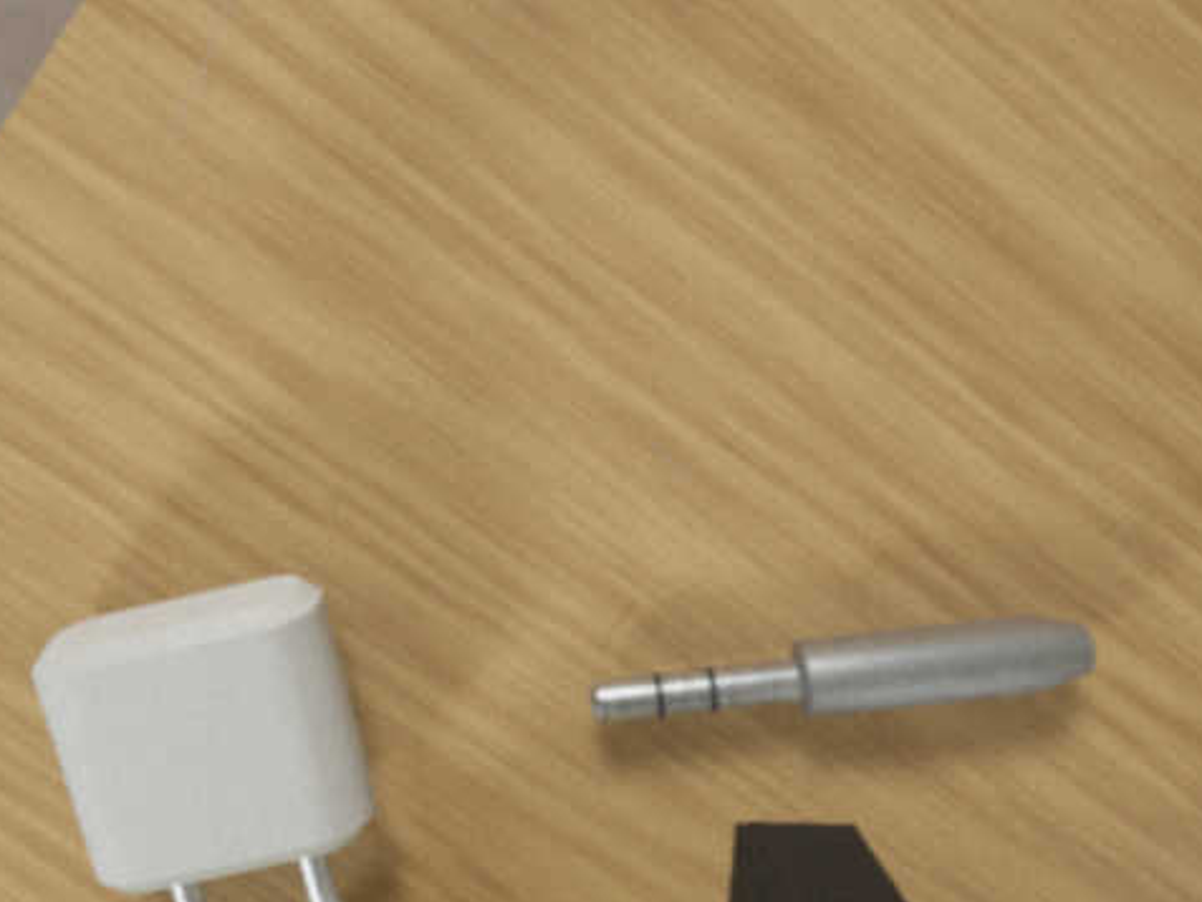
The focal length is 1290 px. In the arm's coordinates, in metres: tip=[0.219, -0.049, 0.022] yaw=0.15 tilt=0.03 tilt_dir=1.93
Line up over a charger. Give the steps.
Charger: pixel (210, 746)
Going straight down, the gripper lands at: (346, 782)
Offset right in the image ≈ -0.018 m
Offset up in the image ≈ 0.006 m
Image right, in the arm's axes = (cos(yaw), sin(yaw)) = (cos(0.15), sin(0.15)) = (0.989, 0.149)
Image up, in the arm's axes = (-sin(yaw), cos(yaw)) = (-0.149, 0.989)
Move = offset right × image right + offset up × image up = -0.018 × (0.989, 0.149) + 0.006 × (-0.149, 0.989) = (-0.019, 0.003) m
Goal = tip + move = (0.219, -0.049) + (-0.019, 0.003) = (0.200, -0.046) m
Length of the move = √((-0.019)² + 0.003²) = 0.019 m
Lined up already (within 0.02 m)? 0.019 < 0.02, so yes
